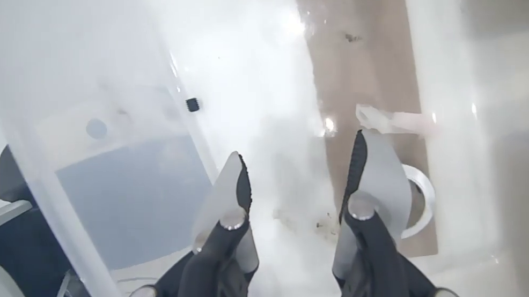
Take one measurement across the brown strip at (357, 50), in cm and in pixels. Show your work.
Physical span ≈ 5.6 cm
Edge pixels: (312, 60), (410, 40)
Span in pixels = √((410 - 312)² + (60 - 40)²) = 100 px
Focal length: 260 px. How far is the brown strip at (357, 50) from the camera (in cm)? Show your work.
Depth = focal length × physical span / span in pixels = 260 × 5.6 / 100 = 14.6 cm
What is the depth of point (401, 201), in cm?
9.5
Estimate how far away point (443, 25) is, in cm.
13.7
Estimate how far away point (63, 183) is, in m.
0.203
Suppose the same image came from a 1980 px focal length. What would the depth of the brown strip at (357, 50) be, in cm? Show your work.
Depth = focal length × physical span / span in pixels = 1980 × 5.6 / 100 = 110.9 cm
